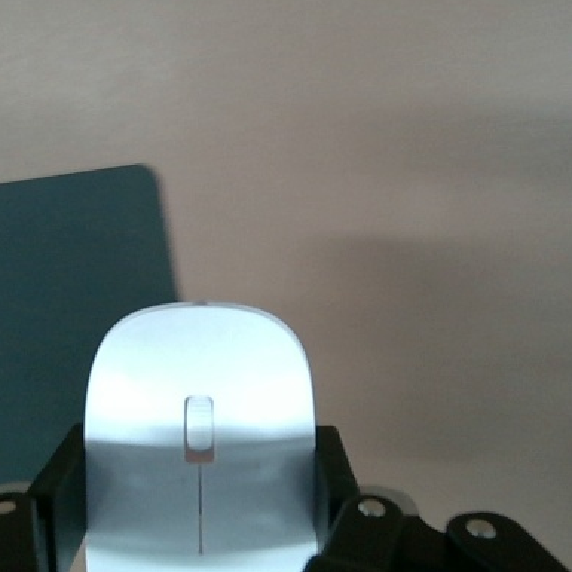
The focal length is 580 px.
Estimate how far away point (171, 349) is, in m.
0.136
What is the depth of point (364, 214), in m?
0.274
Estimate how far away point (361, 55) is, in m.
0.256
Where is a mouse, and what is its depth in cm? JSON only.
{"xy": [201, 449], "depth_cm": 13.6}
